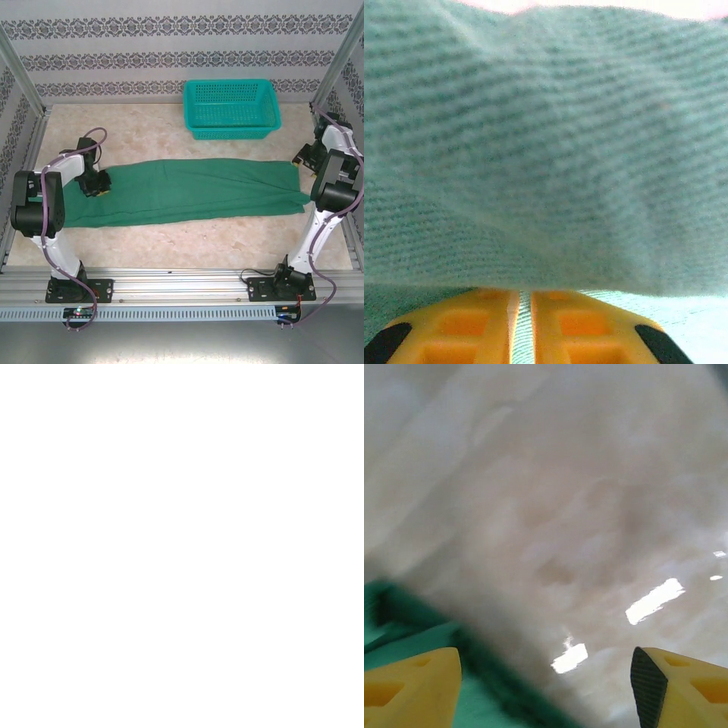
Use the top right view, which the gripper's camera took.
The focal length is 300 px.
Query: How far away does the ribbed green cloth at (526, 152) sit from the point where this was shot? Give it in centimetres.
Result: 4.7 cm.
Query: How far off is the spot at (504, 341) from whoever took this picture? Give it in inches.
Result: About 2.3 in.
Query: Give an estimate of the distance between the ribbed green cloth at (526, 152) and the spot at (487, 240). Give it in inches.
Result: They're about 0.9 in apart.
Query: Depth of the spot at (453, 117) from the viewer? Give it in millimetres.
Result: Maybe 44 mm.
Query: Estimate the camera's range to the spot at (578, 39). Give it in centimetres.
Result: Approximately 5.3 cm.
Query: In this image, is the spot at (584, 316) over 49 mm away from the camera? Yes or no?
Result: yes
